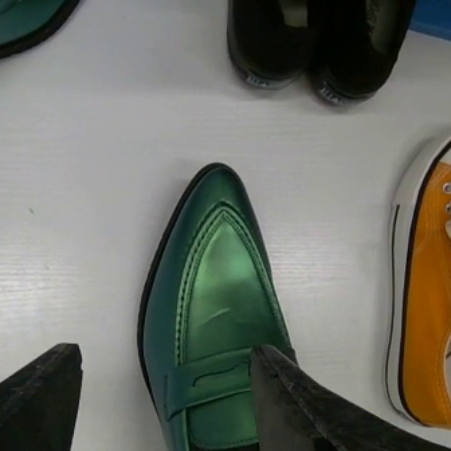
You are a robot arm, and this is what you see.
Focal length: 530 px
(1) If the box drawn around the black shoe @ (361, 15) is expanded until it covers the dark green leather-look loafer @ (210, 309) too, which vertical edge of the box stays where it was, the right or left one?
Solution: right
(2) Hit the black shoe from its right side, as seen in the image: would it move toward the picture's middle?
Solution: yes
